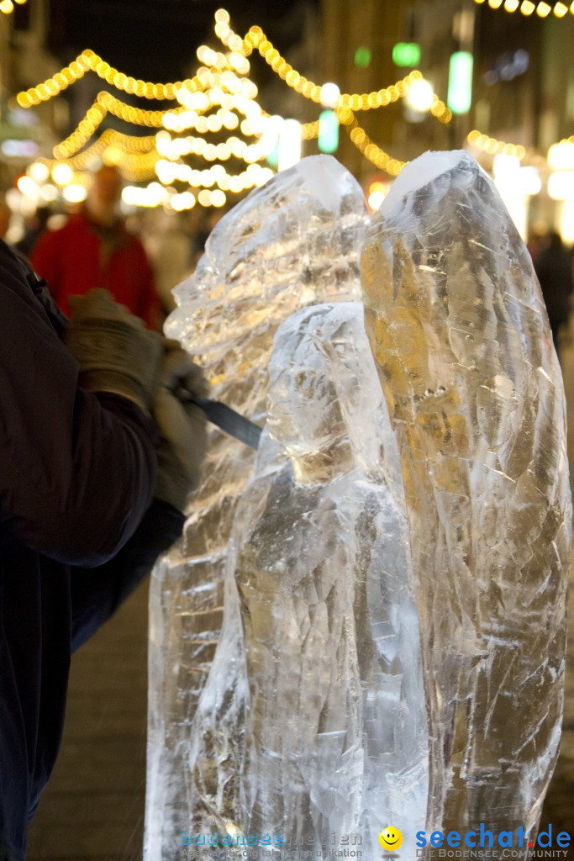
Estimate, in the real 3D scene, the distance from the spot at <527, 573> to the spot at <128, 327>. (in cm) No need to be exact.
Approximately 51 centimetres.
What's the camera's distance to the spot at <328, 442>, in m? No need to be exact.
The camera is 1.82 metres from the spot at <328, 442>.
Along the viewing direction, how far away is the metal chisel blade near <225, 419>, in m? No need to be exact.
I'd estimate 1.77 metres.
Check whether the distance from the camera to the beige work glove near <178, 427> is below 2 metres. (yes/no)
yes
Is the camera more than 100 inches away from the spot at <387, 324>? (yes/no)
no
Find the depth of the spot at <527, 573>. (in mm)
Maybe 1503 millimetres.
